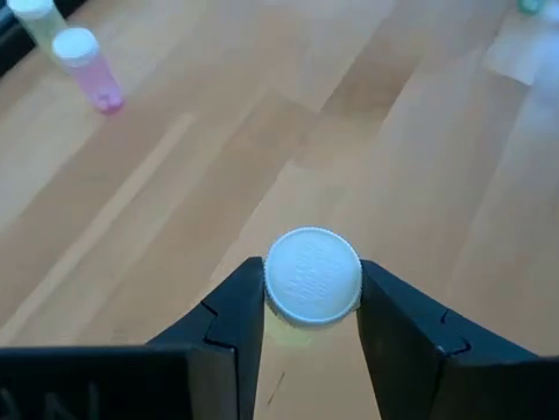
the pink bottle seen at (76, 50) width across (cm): 2.4
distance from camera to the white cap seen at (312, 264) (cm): 9.9
